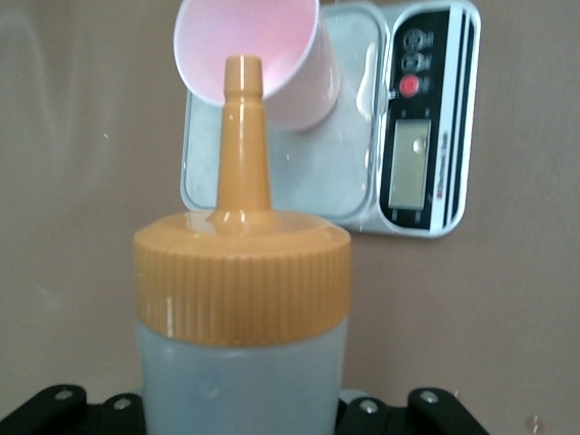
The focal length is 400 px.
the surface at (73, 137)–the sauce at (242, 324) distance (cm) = 39.8
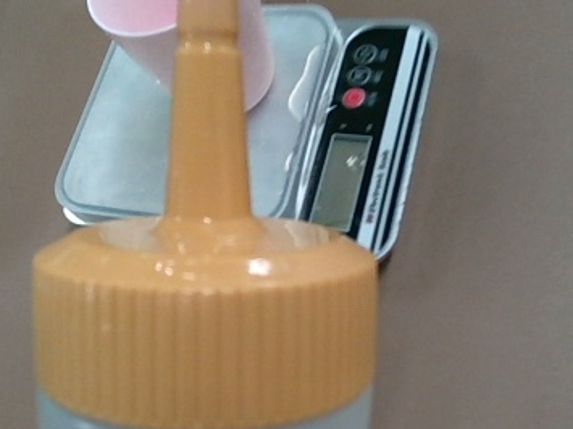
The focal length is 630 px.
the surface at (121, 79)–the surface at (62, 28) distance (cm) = 12.8
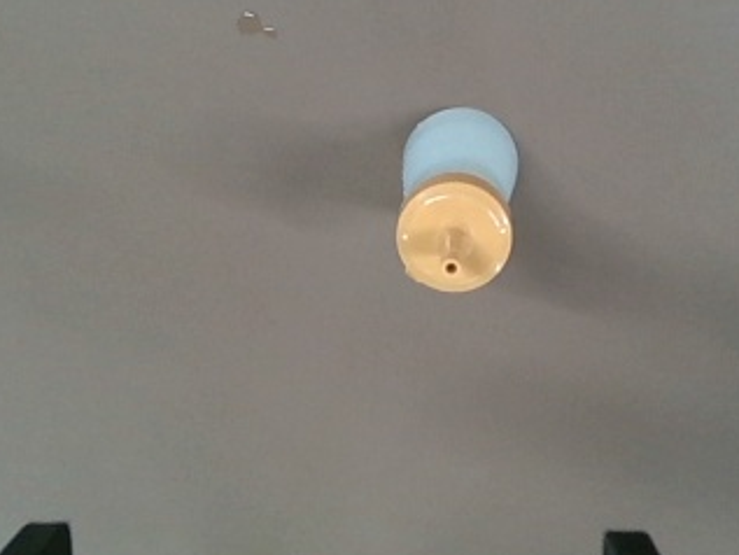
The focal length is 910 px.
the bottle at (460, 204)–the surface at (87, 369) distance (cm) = 34.5
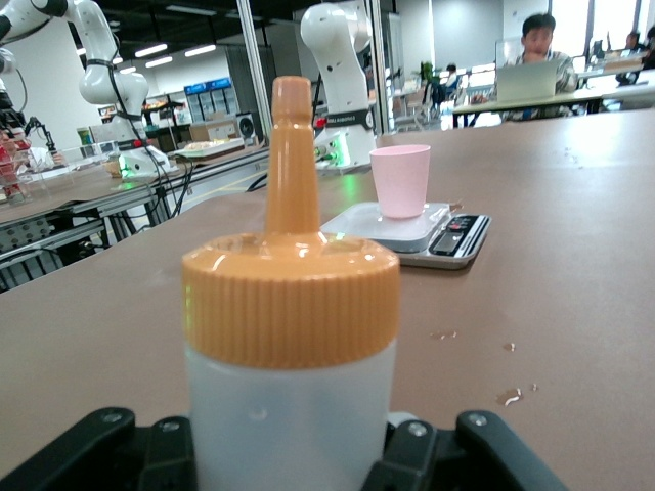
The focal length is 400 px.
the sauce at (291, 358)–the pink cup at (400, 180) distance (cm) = 43.3
